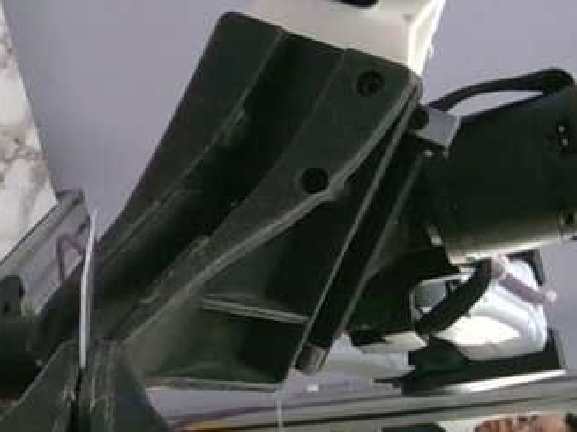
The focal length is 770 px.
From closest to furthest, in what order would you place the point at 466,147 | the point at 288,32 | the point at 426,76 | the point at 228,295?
the point at 228,295 < the point at 288,32 < the point at 466,147 < the point at 426,76

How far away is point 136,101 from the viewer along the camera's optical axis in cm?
78.8

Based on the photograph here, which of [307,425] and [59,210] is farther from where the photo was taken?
[307,425]

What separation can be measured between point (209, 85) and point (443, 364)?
0.413 m

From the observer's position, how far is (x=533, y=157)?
291 millimetres

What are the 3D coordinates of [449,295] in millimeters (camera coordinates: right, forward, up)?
(71, 374, -37)

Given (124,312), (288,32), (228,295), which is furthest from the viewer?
(288,32)

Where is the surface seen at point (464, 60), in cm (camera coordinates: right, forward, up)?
(15.5, 75.8, 14.1)

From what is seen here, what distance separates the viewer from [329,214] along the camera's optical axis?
22.9 centimetres

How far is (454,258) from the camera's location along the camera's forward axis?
0.314m

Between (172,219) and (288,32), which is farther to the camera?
(288,32)

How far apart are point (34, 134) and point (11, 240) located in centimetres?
14.1

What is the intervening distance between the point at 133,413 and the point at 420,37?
7.16 inches

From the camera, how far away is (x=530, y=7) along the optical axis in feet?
2.423

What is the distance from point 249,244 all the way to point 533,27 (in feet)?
2.018

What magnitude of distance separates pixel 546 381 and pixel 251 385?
25.83 inches

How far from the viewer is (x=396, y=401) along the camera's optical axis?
871 millimetres

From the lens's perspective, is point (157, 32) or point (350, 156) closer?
point (350, 156)

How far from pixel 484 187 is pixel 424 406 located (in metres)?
0.614

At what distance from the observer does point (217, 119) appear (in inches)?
8.73

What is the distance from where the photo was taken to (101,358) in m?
0.125

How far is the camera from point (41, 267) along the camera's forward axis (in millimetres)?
700

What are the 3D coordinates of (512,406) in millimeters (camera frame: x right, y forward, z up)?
(220, 822, -194)
